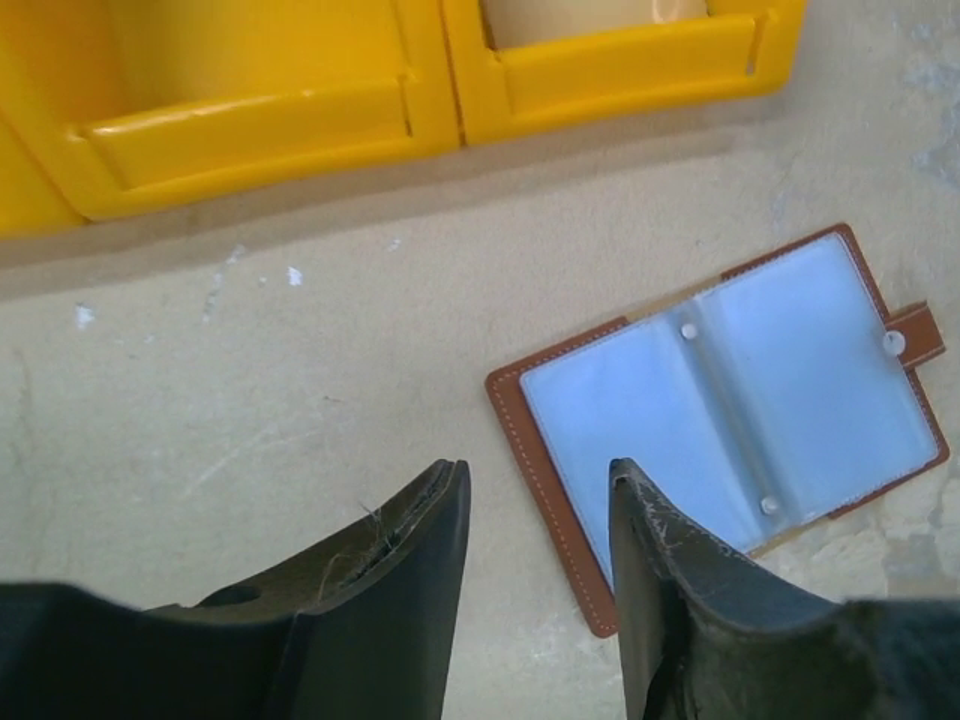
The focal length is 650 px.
Q1. Seen from the wrist camera, if the arm fetches the brown wallet and brings it back to the gripper's starting point, is the trip back a move to the left?
A1. yes

Q2. Pushed sideways the long way to the frame's border, which border does the brown wallet hit, right or left?
A2. left

